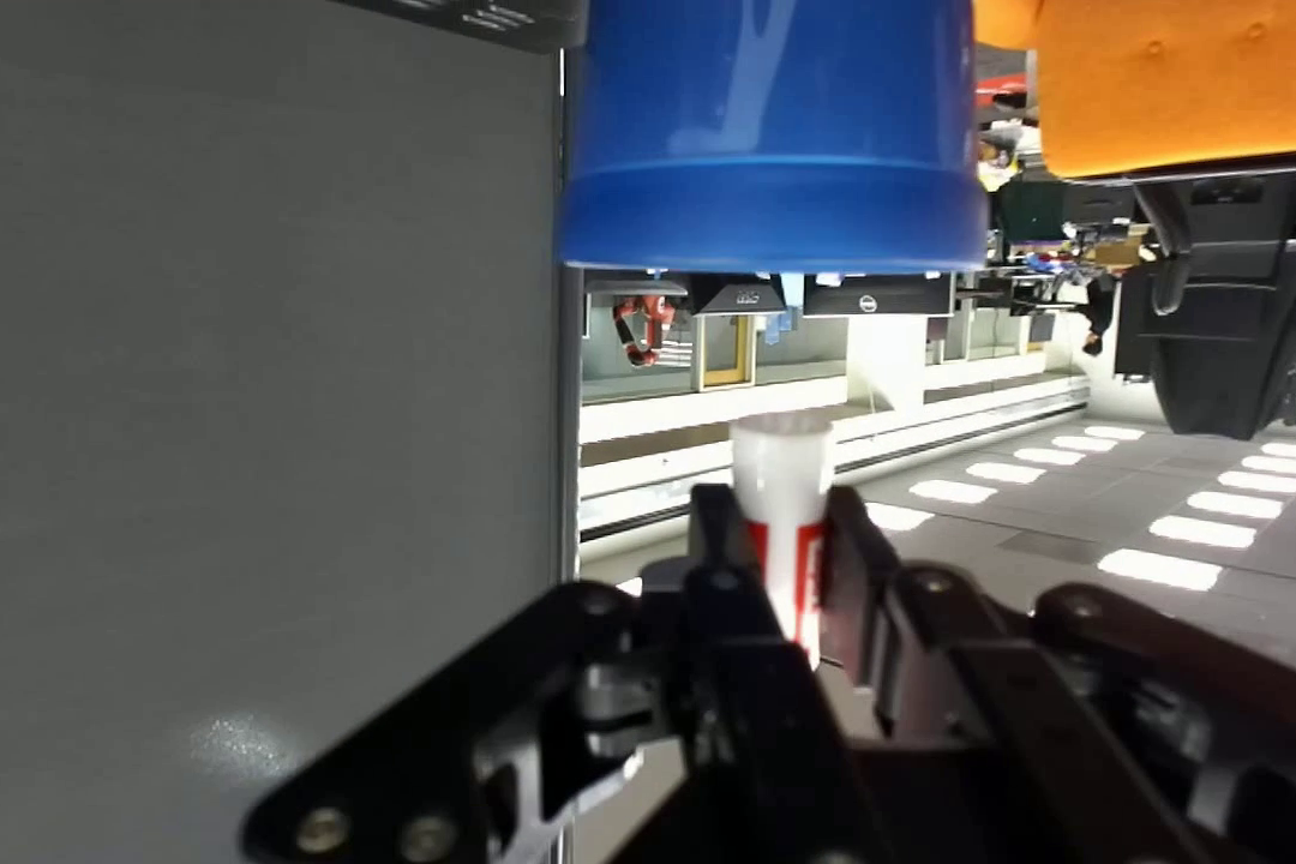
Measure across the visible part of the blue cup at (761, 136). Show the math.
Actual size ≈ 7.4 cm
Endpoints: (575, 136), (975, 136)
Apparent size = 975 − 575 = 400 px
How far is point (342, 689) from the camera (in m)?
0.593
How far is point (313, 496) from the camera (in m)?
0.562
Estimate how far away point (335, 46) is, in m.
0.546
